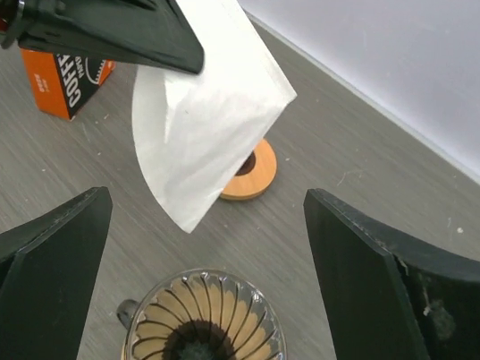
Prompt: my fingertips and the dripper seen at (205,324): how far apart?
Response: 21.0 cm

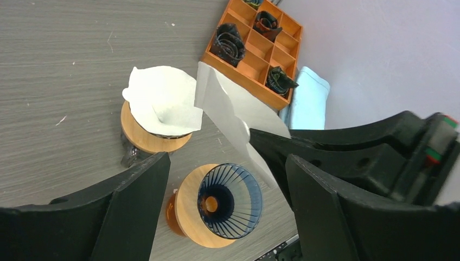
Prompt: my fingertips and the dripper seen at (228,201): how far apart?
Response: 23.0 cm

